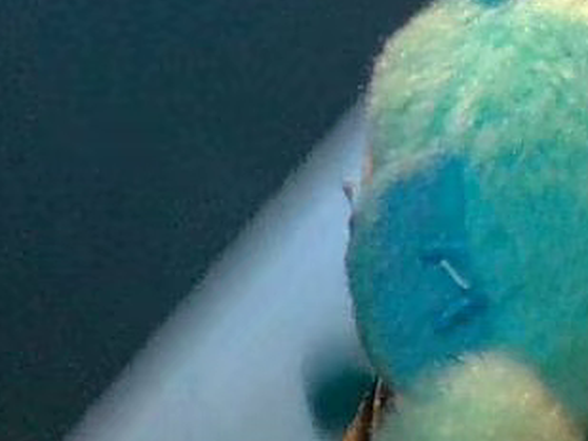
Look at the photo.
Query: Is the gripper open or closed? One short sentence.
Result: I can't tell, because no gripper fingers are clearly visible.
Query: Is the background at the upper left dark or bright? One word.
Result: Dark
Query: Roughly how far is the spot at pixel (526, 263) from point (385, 248) in the actual scene in cm?
Result: 1.3
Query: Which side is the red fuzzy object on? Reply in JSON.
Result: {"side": "right", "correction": "The fuzzy object is teal, not red."}
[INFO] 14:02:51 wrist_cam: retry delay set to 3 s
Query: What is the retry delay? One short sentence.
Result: The retry delay is 3 s.
